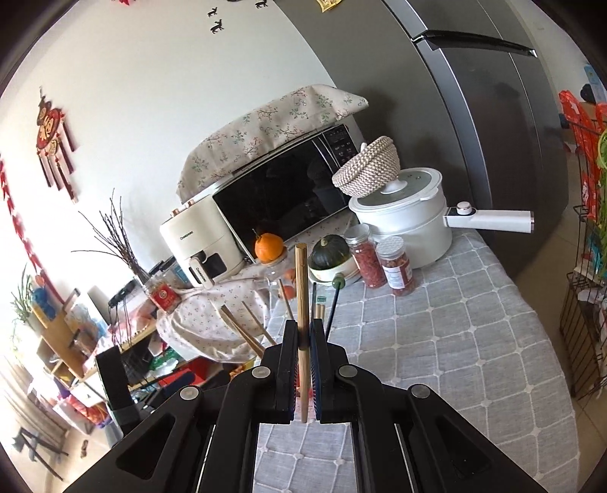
Tell me if the spot at (432,279) is farther away than the wooden chopstick at (302,288). True or false?
Answer: True.
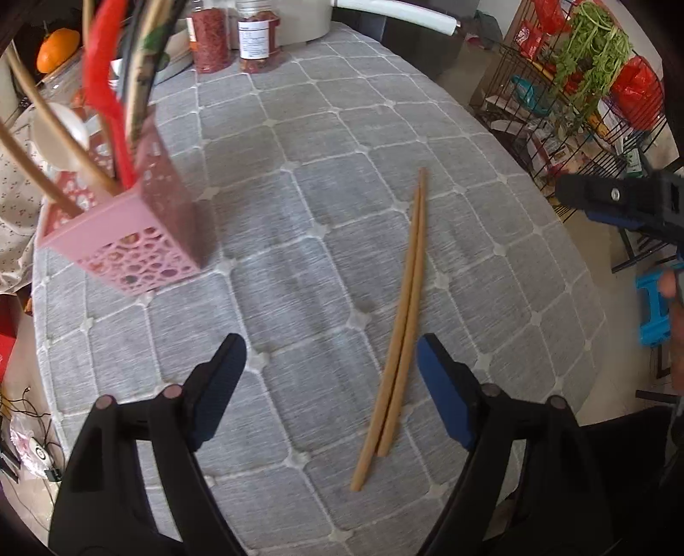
Tell me if the spot at (440,130) is farther away than the table at (492,214). True or false?
Answer: True.
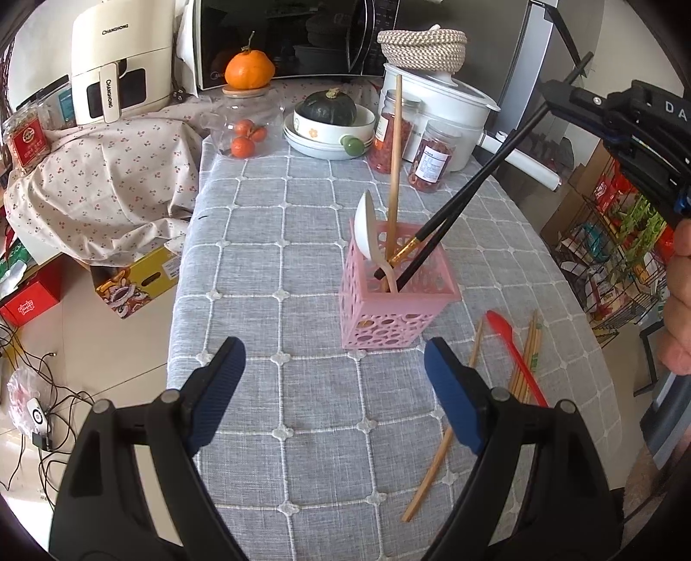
Tell me if the grey checked tablecloth at (302,242) is farther away than the spot at (450,290). True or false?
Answer: True.
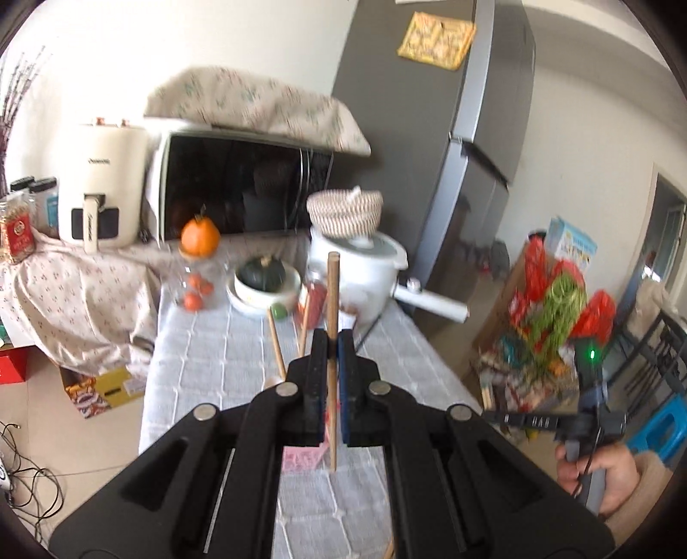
Tell me if the microwave at (245,189) is farther away than the single wooden chopstick at (333,297). True or false?
Answer: True.
